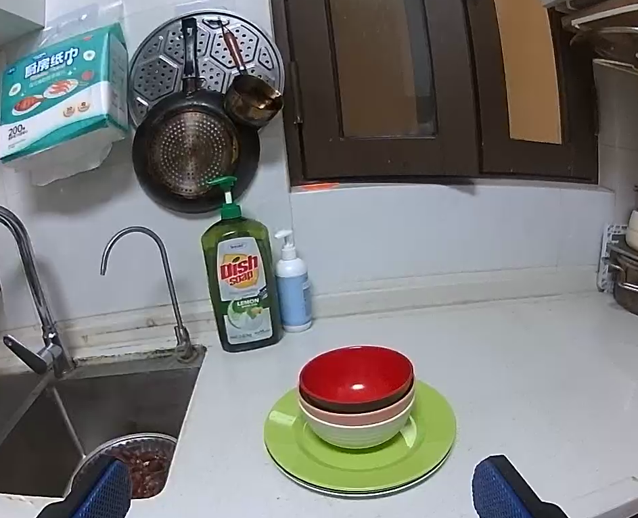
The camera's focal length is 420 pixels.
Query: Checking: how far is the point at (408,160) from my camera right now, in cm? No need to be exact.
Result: 76cm
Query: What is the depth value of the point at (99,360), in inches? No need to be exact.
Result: 28in
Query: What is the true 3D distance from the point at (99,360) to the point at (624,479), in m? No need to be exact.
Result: 0.87m
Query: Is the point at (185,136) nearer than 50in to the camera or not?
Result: Yes
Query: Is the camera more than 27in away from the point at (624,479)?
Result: No
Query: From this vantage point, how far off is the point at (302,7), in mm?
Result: 719mm
